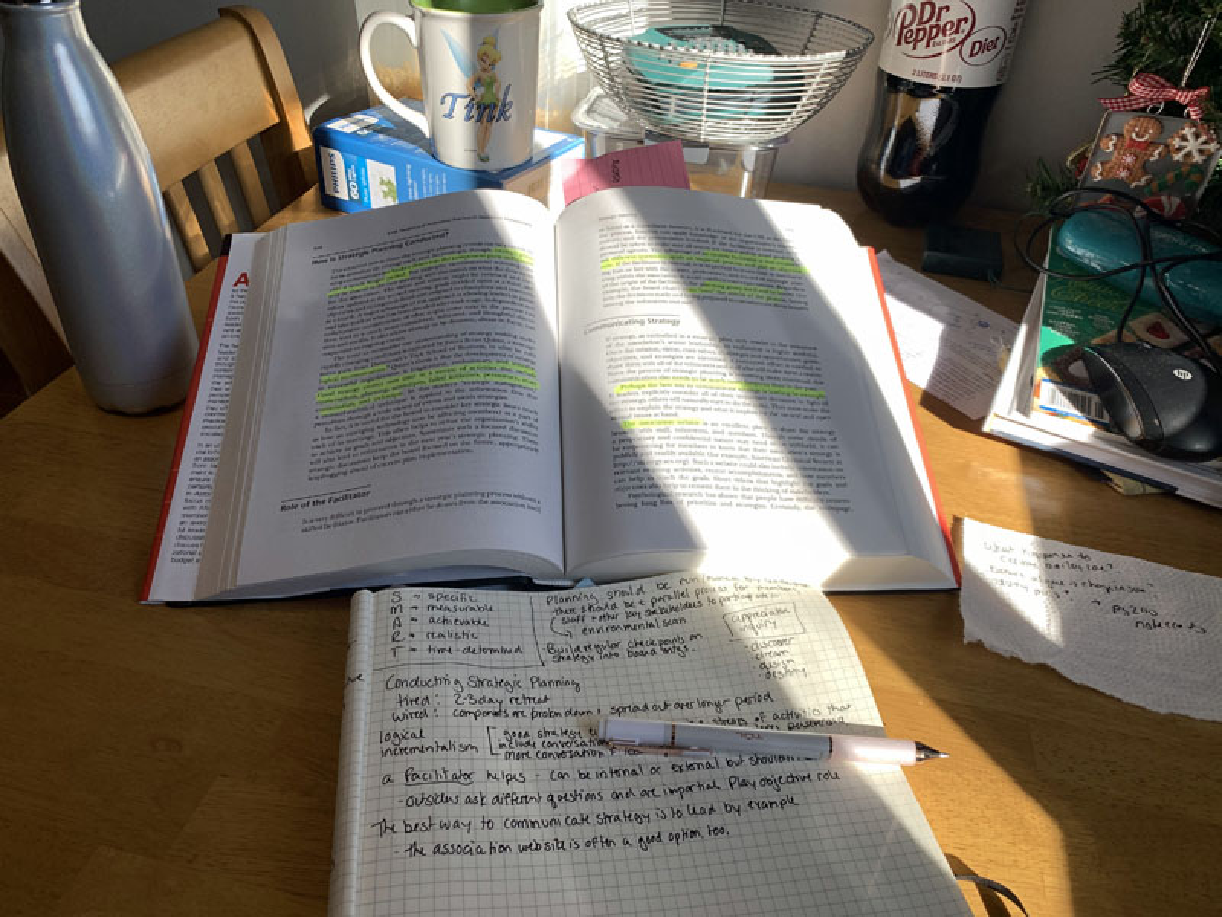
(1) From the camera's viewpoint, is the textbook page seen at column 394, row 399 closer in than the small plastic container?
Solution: yes
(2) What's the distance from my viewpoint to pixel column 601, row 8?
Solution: 83.3 cm
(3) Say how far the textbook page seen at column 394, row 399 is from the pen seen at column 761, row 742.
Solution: 23.3 cm
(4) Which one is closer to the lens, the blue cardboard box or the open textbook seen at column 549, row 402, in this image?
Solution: the open textbook
